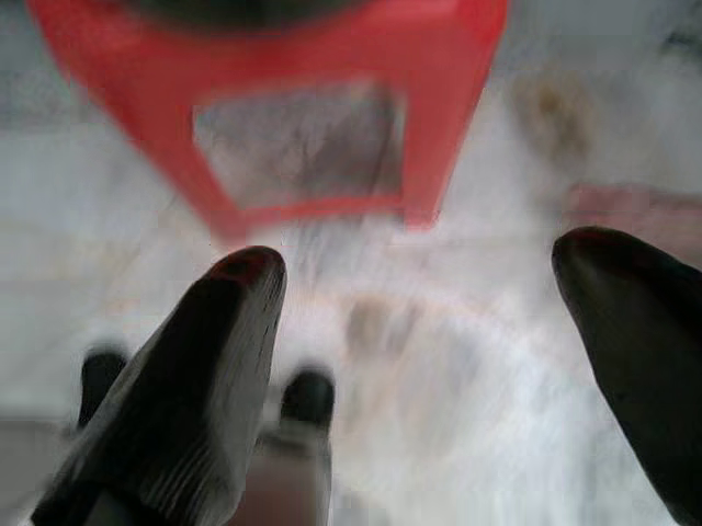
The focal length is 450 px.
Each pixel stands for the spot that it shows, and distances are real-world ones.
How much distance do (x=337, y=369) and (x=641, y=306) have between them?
0.577m

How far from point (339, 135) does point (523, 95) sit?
0.959 ft

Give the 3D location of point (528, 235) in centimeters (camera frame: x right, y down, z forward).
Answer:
(26.0, -3.5, 65.1)

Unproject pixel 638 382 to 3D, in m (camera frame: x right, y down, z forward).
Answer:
(0.049, 0.021, 0.075)

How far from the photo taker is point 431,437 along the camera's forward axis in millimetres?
617

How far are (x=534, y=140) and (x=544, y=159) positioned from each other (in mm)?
32

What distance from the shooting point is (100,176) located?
25.98 inches

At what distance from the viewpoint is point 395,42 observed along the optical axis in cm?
24.6

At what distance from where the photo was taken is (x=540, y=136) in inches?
26.62

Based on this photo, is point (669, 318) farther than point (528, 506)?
No

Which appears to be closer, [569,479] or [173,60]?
[173,60]

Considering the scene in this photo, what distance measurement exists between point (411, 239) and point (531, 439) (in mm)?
328

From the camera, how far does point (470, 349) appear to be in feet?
2.068

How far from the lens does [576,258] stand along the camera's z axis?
0.299ft

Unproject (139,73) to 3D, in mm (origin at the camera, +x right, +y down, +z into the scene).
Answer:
(-121, -107, 255)

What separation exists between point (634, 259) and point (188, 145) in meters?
0.330

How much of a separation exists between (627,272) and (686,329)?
0.048ft

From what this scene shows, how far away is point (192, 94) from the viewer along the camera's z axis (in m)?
0.277

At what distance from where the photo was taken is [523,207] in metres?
0.656

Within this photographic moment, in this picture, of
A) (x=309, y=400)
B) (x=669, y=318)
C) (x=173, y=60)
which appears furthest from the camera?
(x=309, y=400)

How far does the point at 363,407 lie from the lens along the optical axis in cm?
62.0

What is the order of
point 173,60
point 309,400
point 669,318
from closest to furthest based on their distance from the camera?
point 669,318, point 173,60, point 309,400

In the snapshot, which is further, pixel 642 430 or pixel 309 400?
pixel 309 400
